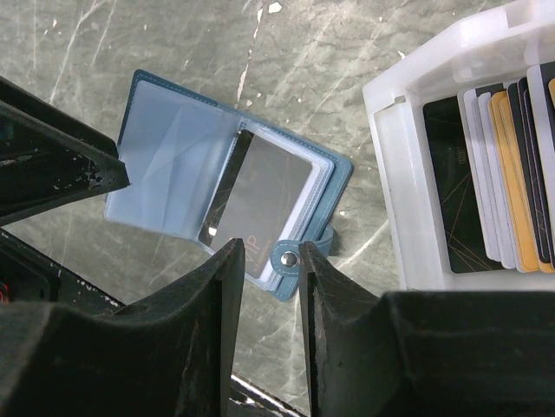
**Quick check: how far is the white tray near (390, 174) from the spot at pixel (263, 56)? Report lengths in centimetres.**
Best guess: 11.8 centimetres.

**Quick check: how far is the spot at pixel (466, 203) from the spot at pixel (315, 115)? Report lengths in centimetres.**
Best guess: 10.0 centimetres.

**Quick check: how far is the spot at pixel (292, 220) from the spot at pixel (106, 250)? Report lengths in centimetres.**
Best guess: 18.5 centimetres.

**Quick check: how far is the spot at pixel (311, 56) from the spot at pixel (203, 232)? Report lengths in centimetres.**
Best guess: 13.8 centimetres.

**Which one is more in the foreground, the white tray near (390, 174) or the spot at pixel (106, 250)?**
The white tray near (390, 174) is closer to the camera.

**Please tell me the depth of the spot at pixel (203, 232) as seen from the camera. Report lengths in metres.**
The spot at pixel (203, 232) sits about 0.243 metres away.

